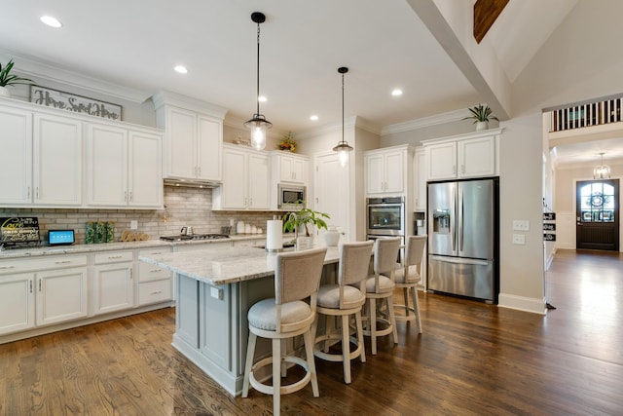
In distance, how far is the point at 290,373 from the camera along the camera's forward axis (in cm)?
233

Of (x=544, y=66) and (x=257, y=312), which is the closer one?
(x=257, y=312)

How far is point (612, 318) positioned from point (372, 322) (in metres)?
3.23

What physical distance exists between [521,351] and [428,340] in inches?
31.6

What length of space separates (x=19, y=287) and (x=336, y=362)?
10.4 ft

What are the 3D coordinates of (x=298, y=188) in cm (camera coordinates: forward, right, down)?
(577, -26, -39)

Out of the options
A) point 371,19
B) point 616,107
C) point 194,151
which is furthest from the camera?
point 616,107

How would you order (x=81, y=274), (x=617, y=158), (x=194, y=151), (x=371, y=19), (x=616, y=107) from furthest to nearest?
(x=617, y=158), (x=616, y=107), (x=194, y=151), (x=81, y=274), (x=371, y=19)

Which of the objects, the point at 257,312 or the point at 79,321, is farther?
the point at 79,321

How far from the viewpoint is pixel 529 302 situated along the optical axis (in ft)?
12.5

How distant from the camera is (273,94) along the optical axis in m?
4.13

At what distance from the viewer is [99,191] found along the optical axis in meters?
3.58

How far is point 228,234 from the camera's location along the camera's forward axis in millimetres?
5156

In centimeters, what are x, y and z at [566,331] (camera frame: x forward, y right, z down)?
(314, 275, 134)

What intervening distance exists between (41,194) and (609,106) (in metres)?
10.2

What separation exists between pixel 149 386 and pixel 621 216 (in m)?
12.9

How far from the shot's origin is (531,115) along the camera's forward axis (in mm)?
3779

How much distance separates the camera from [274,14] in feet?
8.14

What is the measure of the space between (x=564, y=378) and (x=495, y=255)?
2060 mm

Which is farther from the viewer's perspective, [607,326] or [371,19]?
[607,326]

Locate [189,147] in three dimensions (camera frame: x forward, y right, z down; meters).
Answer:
(4.30, -1.81, -0.89)

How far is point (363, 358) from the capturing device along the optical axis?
2.49 m

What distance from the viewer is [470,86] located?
3.84 metres
